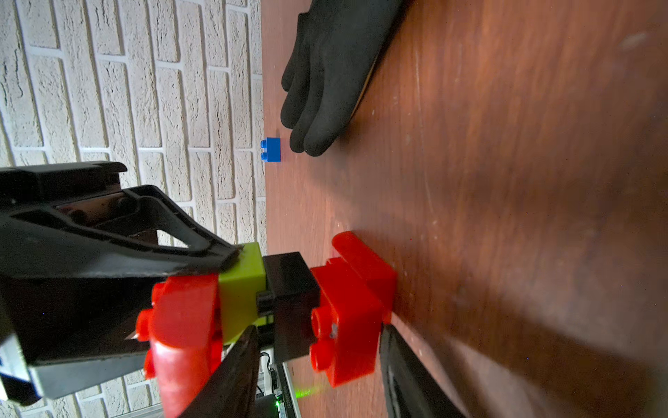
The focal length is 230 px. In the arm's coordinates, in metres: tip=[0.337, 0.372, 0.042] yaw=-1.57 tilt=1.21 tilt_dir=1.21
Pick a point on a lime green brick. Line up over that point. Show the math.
Lime green brick: pixel (242, 286)
Spot straight below the gripper: (323, 338)
Offset right in the picture ≈ -0.028 m
Offset up in the picture ≈ 0.014 m
Picture right, in the arm's axes = (cos(yaw), sin(yaw)) = (cos(-1.57), sin(-1.57)) = (0.001, -1.000)
Picture up, in the arm's axes = (-sin(yaw), cos(yaw)) = (1.000, 0.001)
Move = offset right * picture right + offset up * picture up = -0.028 * (0.001, -1.000) + 0.014 * (1.000, 0.001) = (0.014, 0.028) m
Goal = tip + move = (0.337, 0.372) + (0.014, 0.028) = (0.351, 0.400) m
Distance to move = sqrt(0.014^2 + 0.028^2) = 0.031 m
Lined up before moving (within 0.02 m)? 0.031 >= 0.02, so no
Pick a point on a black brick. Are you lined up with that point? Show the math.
Black brick: pixel (289, 286)
Spot straight below the gripper: (323, 338)
Offset right in the picture ≈ -0.014 m
Offset up in the picture ≈ 0.017 m
Picture right, in the arm's axes = (cos(yaw), sin(yaw)) = (cos(-1.57), sin(-1.57)) = (0.001, -1.000)
Picture up, in the arm's axes = (-sin(yaw), cos(yaw)) = (1.000, 0.001)
Move = offset right * picture right + offset up * picture up = -0.014 * (0.001, -1.000) + 0.017 * (1.000, 0.001) = (0.017, 0.014) m
Goal = tip + move = (0.337, 0.372) + (0.017, 0.014) = (0.354, 0.386) m
Distance to move = sqrt(0.017^2 + 0.014^2) = 0.022 m
Lined up (within 0.02 m)? 0.022 >= 0.02, so no
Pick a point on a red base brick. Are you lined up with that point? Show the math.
Red base brick: pixel (347, 326)
Spot straight below the gripper: (323, 338)
Offset right in the picture ≈ 0.009 m
Offset up in the picture ≈ 0.010 m
Picture right, in the arm's axes = (cos(yaw), sin(yaw)) = (cos(-1.57), sin(-1.57)) = (0.001, -1.000)
Picture up, in the arm's axes = (-sin(yaw), cos(yaw)) = (1.000, 0.001)
Move = offset right * picture right + offset up * picture up = 0.009 * (0.001, -1.000) + 0.010 * (1.000, 0.001) = (0.010, -0.009) m
Goal = tip + move = (0.337, 0.372) + (0.010, -0.009) = (0.347, 0.363) m
Distance to move = sqrt(0.010^2 + (-0.009)^2) = 0.013 m
Lined up (within 0.02 m)? 0.013 < 0.02, so yes
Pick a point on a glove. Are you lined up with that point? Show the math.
Glove: pixel (332, 72)
Spot straight below the gripper: (323, 338)
Offset right in the picture ≈ -0.023 m (measured in the arm's xy plane; from this camera angle, the point appears right of the landing spot)
Offset up in the picture ≈ 0.105 m
Picture right, in the arm's axes = (cos(yaw), sin(yaw)) = (cos(-1.57), sin(-1.57)) = (0.001, -1.000)
Picture up, in the arm's axes = (-sin(yaw), cos(yaw)) = (1.000, 0.001)
Move = offset right * picture right + offset up * picture up = -0.023 * (0.001, -1.000) + 0.105 * (1.000, 0.001) = (0.105, 0.023) m
Goal = tip + move = (0.337, 0.372) + (0.105, 0.023) = (0.442, 0.395) m
Distance to move = sqrt(0.105^2 + 0.023^2) = 0.107 m
Lined up (within 0.02 m)? 0.107 >= 0.02, so no
